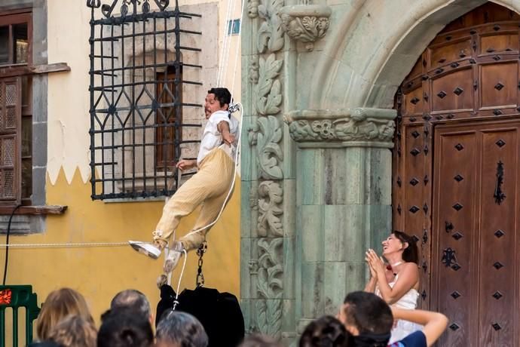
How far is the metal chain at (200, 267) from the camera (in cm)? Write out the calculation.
Edge pixels: (203, 242), (199, 287)
Actual size ~ 37.1 cm
Size in the image = sqrt((203 - 199)**2 + (287 - 242)**2) = 45 px
Focal length ~ 1550 px
Distance = focal length * actual size / size in the image = 1550 * 37.1 / 45 = 1277.9 cm
